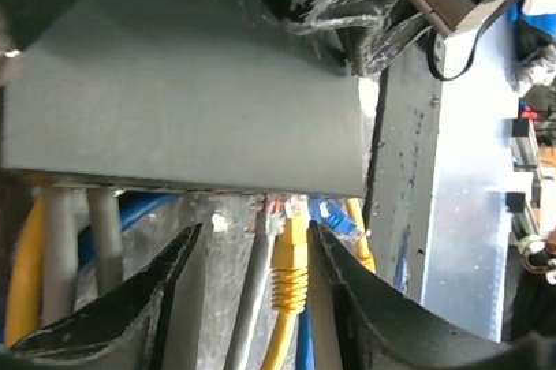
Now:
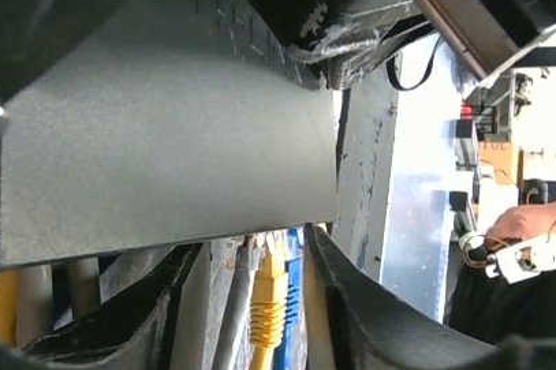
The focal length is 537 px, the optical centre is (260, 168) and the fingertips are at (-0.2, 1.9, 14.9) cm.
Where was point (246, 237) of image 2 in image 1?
[263, 202]
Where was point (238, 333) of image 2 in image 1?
[259, 296]
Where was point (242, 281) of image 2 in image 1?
[261, 246]
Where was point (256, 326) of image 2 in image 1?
[276, 292]
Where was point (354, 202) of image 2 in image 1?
[394, 192]
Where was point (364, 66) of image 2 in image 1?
[385, 50]
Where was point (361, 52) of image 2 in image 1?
[369, 31]
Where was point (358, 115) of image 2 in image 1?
[397, 105]
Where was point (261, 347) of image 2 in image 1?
[283, 312]
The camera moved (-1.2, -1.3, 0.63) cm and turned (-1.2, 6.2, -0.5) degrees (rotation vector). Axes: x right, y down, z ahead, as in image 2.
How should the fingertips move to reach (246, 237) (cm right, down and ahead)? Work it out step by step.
Match in image 1: (263, 202)
Lens distortion: small
Corrected for the turn = (263, 202) rotated by (1.2, -6.2, 0.5) degrees = (204, 191)
Shift in y = 191 - 237 = -46 px
Pixels from centre = 191 - 168 = 23 px
Depth = (focal length · move down - pixels from centre · move ahead) / shift = (537 · (-1.3) - 23 · 0.63) / (-46) = (-698.1 - 14.49) / (-46) = -712.59 / (-46) = 15.5 cm
Right of the camera = (x - centre x) · depth / focal length = (246 - 260) · 15.5 / 537 = -0.4 cm
Down from the camera = (y - centre y) · depth / focal length = (237 - 168) · 15.5 / 537 = 2.0 cm
From the fingertips = (right, down, depth) - fingertips = (-0.4, 2.0, 15.5) - (-0.2, 1.9, 14.9) = (-0.2, 0.1, 0.6) cm
Between the fingers? yes
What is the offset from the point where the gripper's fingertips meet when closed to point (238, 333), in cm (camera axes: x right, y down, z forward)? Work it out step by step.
Match in image 1: (259, 296)
Lens distortion: small
Corrected for the turn = (259, 296) rotated by (1.2, -6.2, 0.5) degrees = (200, 285)
Shift in y = 285 - 333 = -48 px
Pixels from centre = 285 - 168 = 117 px
Depth = (focal length · move down - pixels from centre · move ahead) / shift = (537 · (-1.3) - 117 · 0.63) / (-48) = (-698.1 - 73.71) / (-48) = -771.81 / (-48) = 16.1 cm
Right of the camera = (x - centre x) · depth / focal length = (238 - 260) · 16.1 / 537 = -0.7 cm
Down from the camera = (y - centre y) · depth / focal length = (333 - 168) · 16.1 / 537 = 4.9 cm
From the fingertips = (right, down, depth) - fingertips = (-0.7, 4.9, 16.1) - (-0.2, 1.9, 14.9) = (-0.5, 3.0, 1.2) cm
Between the fingers? no
